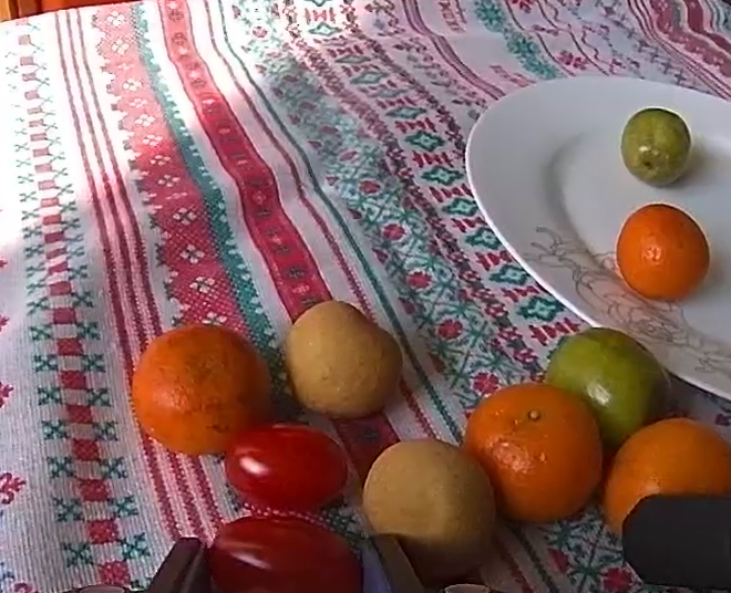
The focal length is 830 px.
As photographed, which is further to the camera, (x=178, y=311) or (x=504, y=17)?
(x=504, y=17)

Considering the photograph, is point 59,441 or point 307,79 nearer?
point 59,441

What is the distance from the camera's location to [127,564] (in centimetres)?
16.7

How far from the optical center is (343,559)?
15.8cm

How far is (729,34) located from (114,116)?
0.38m

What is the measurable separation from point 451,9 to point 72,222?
0.787ft

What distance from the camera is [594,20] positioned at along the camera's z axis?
43.3cm

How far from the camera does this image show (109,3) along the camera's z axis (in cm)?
34.6

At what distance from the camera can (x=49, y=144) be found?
0.951ft

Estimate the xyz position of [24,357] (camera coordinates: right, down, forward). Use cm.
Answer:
(-8.8, 1.5, 20.1)

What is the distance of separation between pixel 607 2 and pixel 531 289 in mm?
268

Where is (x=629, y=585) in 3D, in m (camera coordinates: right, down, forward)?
(0.061, 0.065, 0.174)

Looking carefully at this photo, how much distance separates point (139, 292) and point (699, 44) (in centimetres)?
36.6

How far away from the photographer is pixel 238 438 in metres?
0.18

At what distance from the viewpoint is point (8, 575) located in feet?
0.51

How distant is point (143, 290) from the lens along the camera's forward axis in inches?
9.12

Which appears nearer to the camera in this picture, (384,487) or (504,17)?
(384,487)
